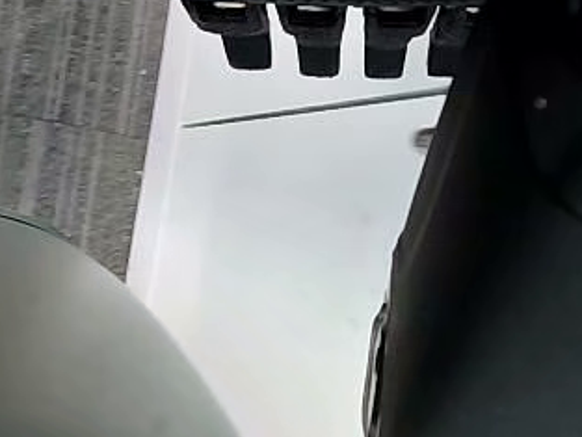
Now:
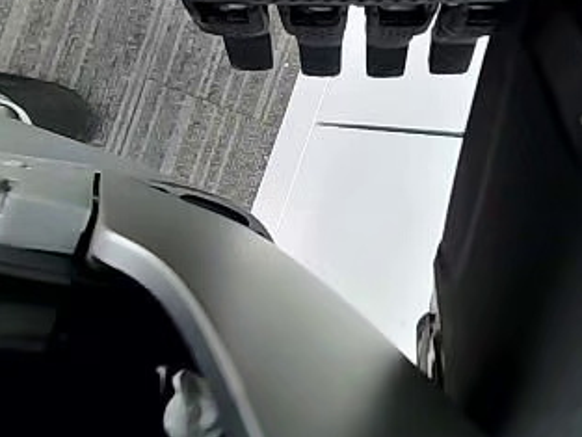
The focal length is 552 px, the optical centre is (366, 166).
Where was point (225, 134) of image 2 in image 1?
[88, 155]
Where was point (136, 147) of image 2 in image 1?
out of view
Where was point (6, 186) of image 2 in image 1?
out of view
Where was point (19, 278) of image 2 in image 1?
out of view
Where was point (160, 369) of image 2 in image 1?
out of view
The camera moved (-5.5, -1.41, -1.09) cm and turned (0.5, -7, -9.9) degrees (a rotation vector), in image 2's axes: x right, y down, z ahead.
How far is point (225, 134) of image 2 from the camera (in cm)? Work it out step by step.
Same point in image 1: (88, 155)
Lens distortion: small
Without the rotation = (88, 155) rotated by (-0.5, 7, 9.9) degrees = (173, 121)
Disparity in x = 173 - 225 = -52 px
Pixels from centre = 173 - 366 = -193 px
Depth = (focal length · move right - pixels from centre · move ahead) / disparity = (552 · (-5.5) - (-193) · (-1.09)) / (-52) = (-3036 - 210.37) / (-52) = -3246.37 / (-52) = 62.4 cm
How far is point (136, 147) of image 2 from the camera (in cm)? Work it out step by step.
Same point in image 1: out of view, so can't triangulate
Depth ≈ 58.0 cm
